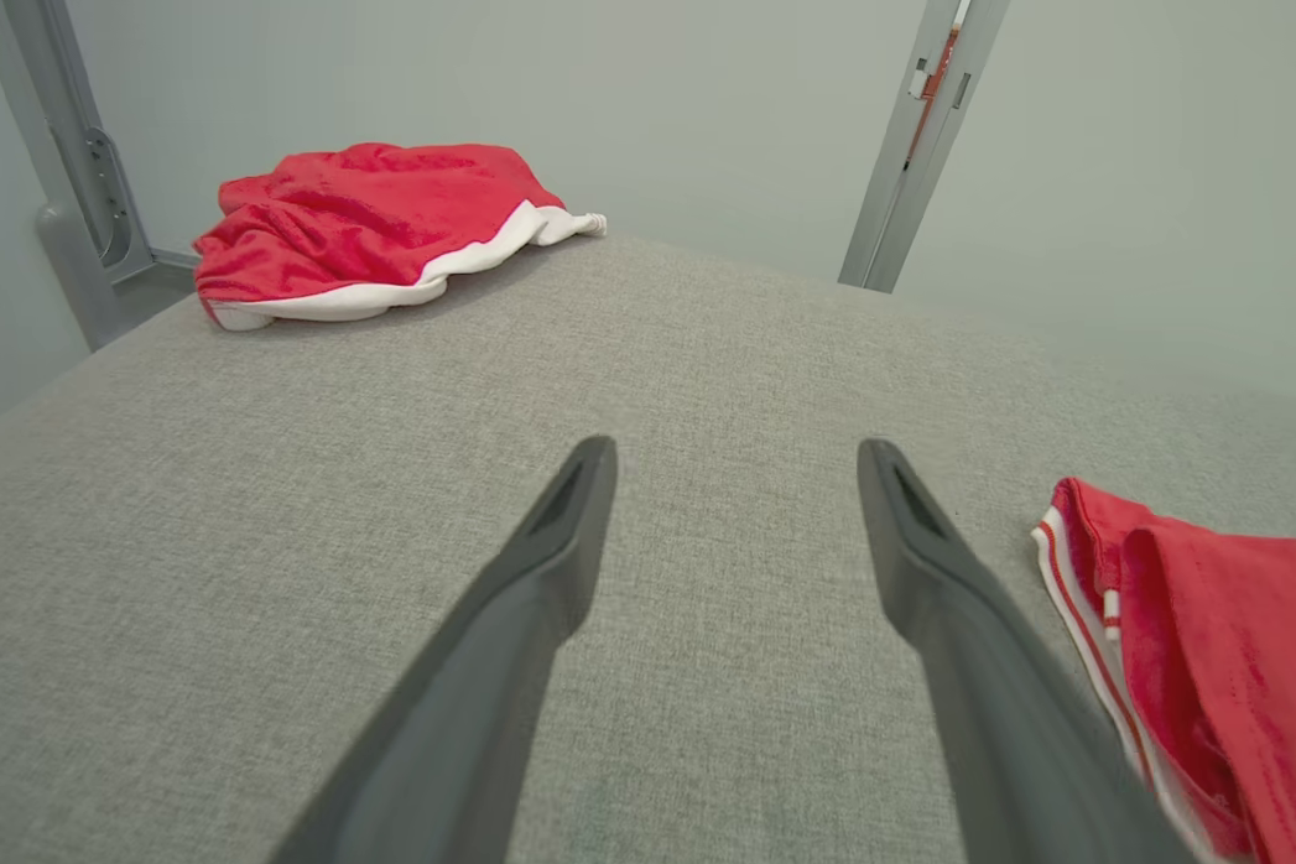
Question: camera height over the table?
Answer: It's 179 millimeters up.

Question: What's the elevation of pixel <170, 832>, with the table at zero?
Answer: Its height is 0 millimeters.

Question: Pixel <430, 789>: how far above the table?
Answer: It's 114 millimeters up.

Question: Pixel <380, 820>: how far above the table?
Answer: Its height is 116 millimeters.

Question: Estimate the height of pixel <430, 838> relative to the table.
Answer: It's 114 millimeters up.

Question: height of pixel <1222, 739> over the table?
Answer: Its height is 29 millimeters.

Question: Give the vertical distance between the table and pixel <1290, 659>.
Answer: Its height is 37 millimeters.

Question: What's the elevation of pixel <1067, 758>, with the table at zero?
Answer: Its height is 126 millimeters.

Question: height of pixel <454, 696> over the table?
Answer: Its height is 114 millimeters.

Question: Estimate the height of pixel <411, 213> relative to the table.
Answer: It's 23 millimeters up.

